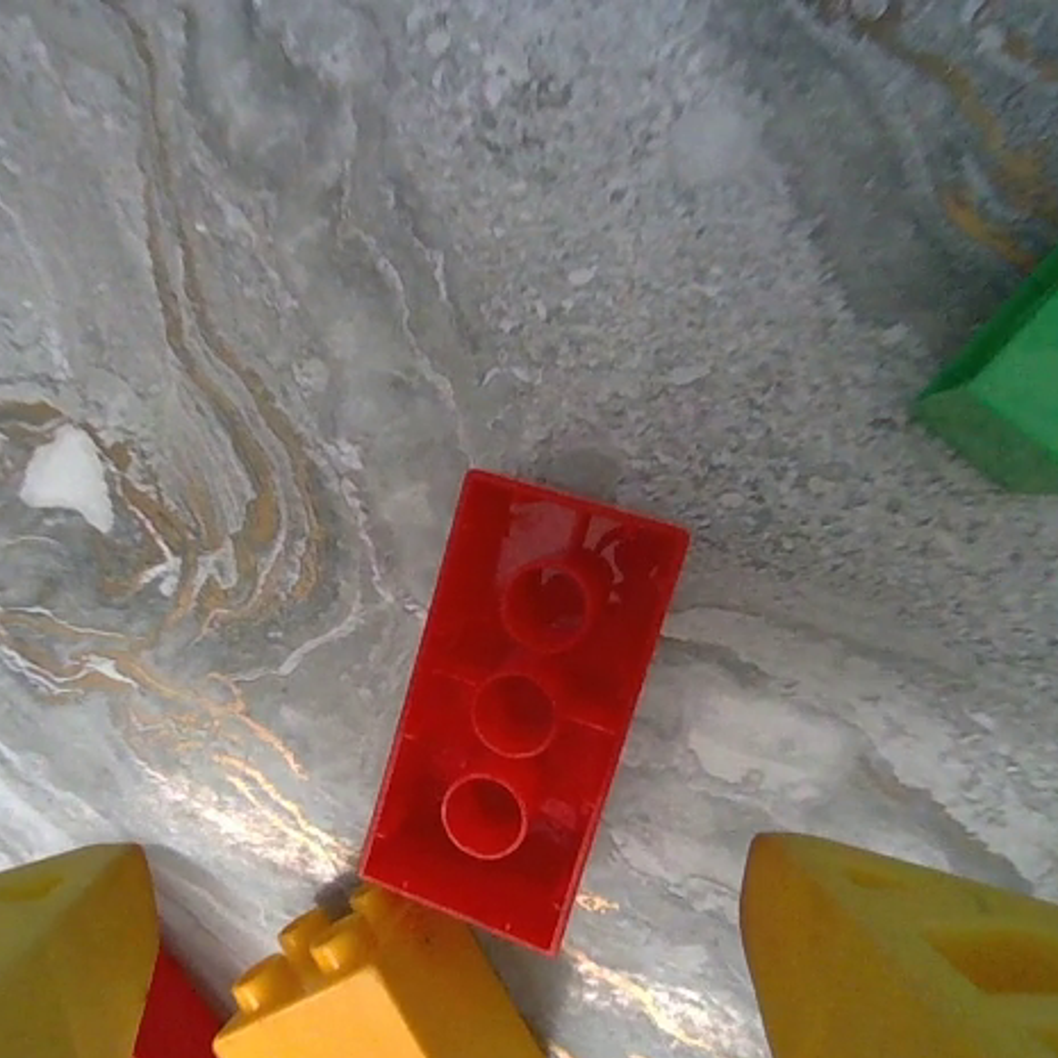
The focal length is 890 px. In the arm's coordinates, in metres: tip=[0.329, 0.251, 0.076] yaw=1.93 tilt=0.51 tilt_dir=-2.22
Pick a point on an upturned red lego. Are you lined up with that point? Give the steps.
Upturned red lego: at (524, 706)
Where the gripper would land: (520, 788)
Offset right in the picture ≈ 0.000 m
Offset up in the picture ≈ 0.012 m
Picture right, in the arm's axes = (cos(yaw), sin(yaw)) = (cos(1.93), sin(1.93)) = (-0.352, 0.936)
Picture up, in the arm's axes = (-sin(yaw), cos(yaw)) = (-0.936, -0.352)
Move = offset right × picture right + offset up × picture up = 0.000 × (-0.352, 0.936) + 0.012 × (-0.936, -0.352) = (-0.011, -0.004) m
Goal = tip + move = (0.329, 0.251) + (-0.011, -0.004) = (0.318, 0.247) m
Length of the move = √((-0.011)² + (-0.004)²) = 0.012 m
Lined up (within 0.02 m)? 0.012 < 0.02, so yes
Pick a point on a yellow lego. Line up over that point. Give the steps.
Yellow lego: at (381, 1013)
Where the gripper would land: (520, 788)
Offset right in the picture ≈ -0.019 m
Offset up in the picture ≈ -0.030 m
Picture right, in the arm's axes = (cos(yaw), sin(yaw)) = (cos(1.93), sin(1.93)) = (-0.352, 0.936)
Picture up, in the arm's axes = (-sin(yaw), cos(yaw)) = (-0.936, -0.352)
Move = offset right × picture right + offset up × picture up = -0.019 × (-0.352, 0.936) + (-0.030) × (-0.936, -0.352) = (0.035, -0.007) m
Goal = tip + move = (0.329, 0.251) + (0.035, -0.007) = (0.364, 0.244) m
Length of the move = √(0.035² + (-0.007)²) = 0.036 m
Lined up already (within 0.02 m)? 0.036 ≥ 0.02, so no
